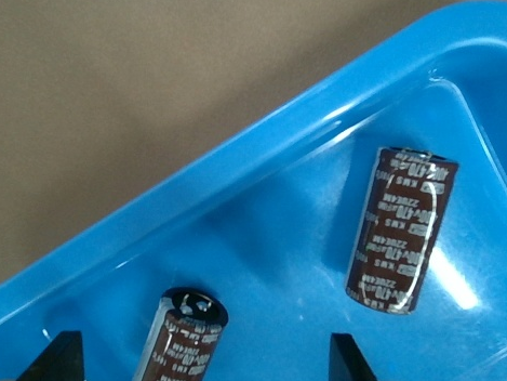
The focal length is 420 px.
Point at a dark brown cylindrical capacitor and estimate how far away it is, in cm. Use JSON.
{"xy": [413, 181], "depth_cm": 14.8}
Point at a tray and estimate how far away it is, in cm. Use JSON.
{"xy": [252, 225], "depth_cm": 18.2}
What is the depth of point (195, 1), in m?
0.161
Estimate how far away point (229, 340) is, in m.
0.197
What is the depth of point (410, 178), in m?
0.148
